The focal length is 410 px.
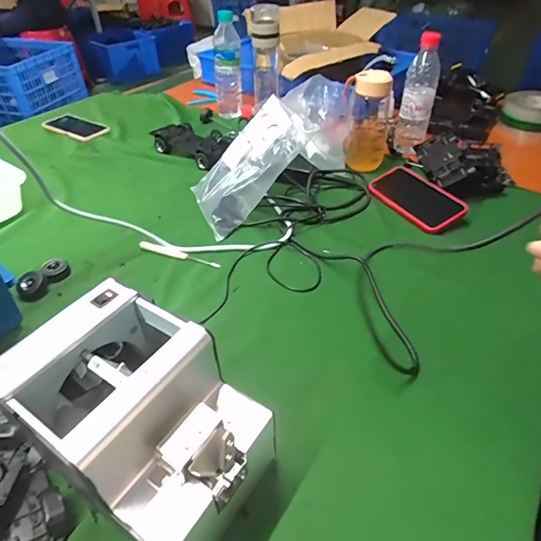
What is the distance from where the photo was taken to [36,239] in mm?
659

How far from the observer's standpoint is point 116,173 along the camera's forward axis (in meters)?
0.824

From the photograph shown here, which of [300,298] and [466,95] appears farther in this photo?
[466,95]

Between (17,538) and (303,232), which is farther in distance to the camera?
(303,232)

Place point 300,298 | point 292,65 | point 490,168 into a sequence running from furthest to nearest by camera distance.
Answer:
point 292,65 > point 490,168 > point 300,298

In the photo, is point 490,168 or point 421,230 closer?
point 421,230

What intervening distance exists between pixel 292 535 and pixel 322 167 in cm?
62.0

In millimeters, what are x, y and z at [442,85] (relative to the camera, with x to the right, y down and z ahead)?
(479, -515, 1133)

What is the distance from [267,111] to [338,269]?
0.917 feet

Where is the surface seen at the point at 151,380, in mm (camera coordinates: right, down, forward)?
(-84, 78, 286)

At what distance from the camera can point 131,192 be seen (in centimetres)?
77.2

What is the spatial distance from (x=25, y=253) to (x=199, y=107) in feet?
2.023

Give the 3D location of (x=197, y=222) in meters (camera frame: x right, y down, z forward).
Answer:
(-0.123, -0.083, 0.691)

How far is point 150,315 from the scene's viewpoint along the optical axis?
0.348m

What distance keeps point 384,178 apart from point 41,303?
59.8cm

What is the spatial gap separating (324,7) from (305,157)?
27.98 inches

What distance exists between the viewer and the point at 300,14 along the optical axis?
1.240 metres

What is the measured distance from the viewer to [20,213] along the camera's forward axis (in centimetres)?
72.6

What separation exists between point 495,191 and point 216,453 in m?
0.681

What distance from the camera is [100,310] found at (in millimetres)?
336

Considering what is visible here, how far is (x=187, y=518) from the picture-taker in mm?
278

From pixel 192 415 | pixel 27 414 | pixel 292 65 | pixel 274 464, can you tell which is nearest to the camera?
pixel 27 414

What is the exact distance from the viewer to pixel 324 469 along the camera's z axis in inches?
15.07
